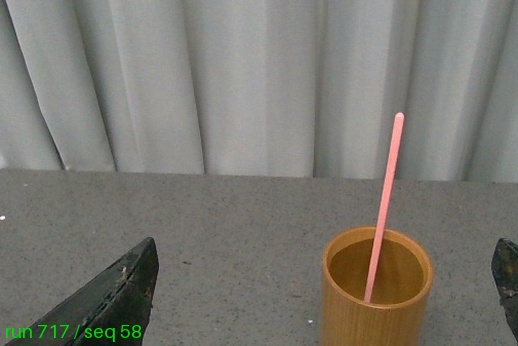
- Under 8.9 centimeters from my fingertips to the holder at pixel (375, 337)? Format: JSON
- {"result": false}
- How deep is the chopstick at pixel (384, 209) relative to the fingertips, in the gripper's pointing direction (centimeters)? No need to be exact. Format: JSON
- {"result_cm": 17}
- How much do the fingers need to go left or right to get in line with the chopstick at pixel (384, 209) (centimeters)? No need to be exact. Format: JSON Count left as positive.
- {"left_cm": -7}
